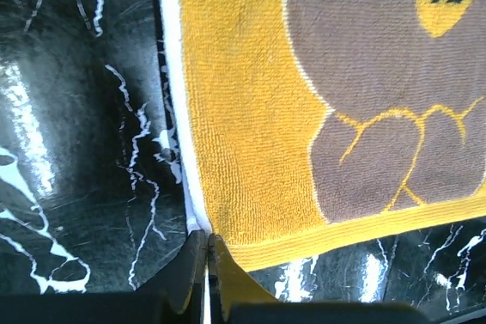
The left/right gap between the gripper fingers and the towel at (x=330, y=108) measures 55 mm right.
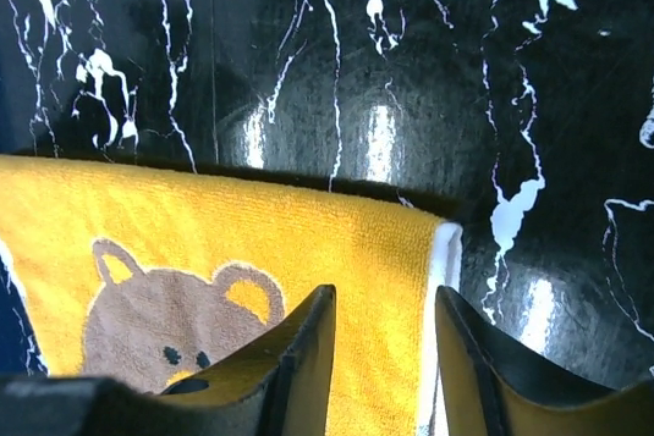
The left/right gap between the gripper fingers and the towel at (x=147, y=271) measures 114 mm left.
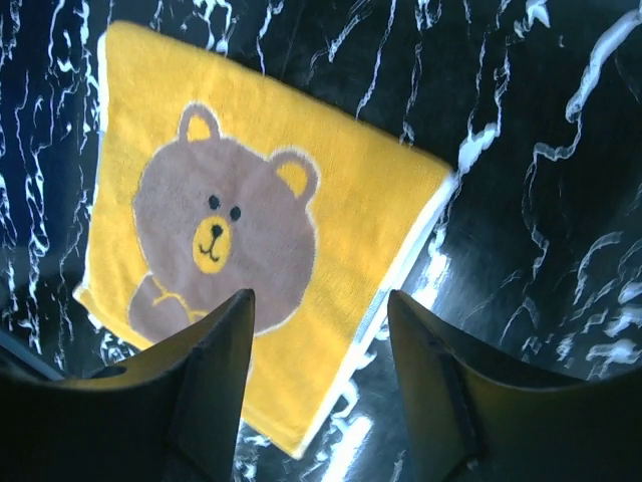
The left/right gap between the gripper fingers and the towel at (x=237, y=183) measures 57 mm left.
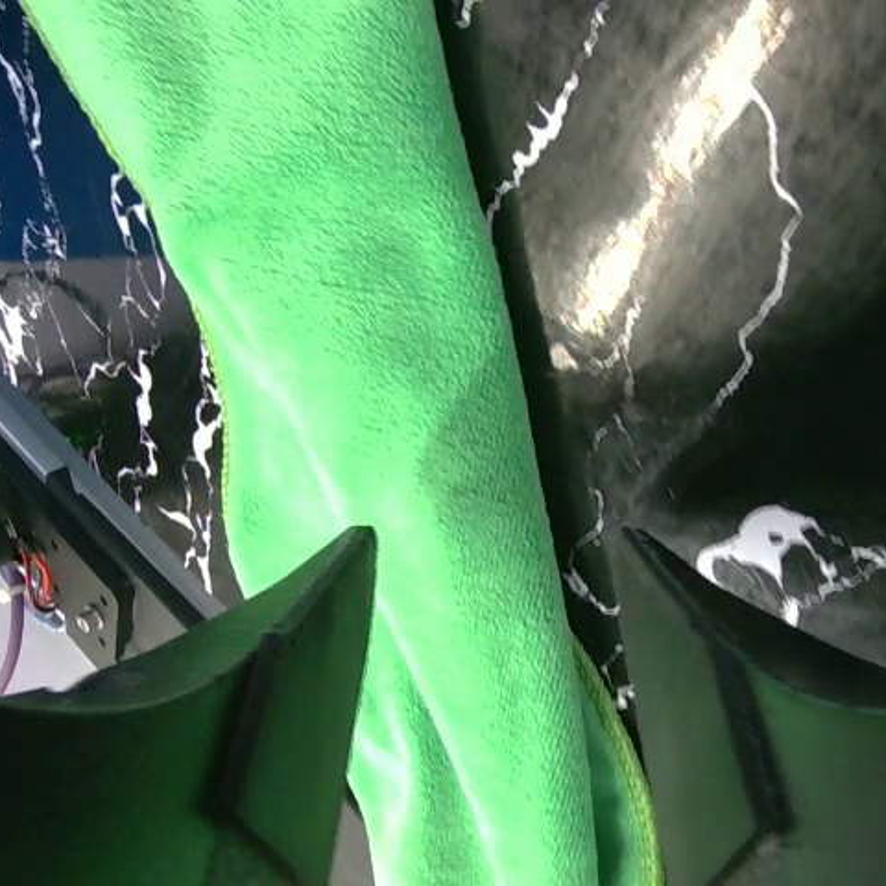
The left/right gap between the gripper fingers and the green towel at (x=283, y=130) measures 43 mm left.
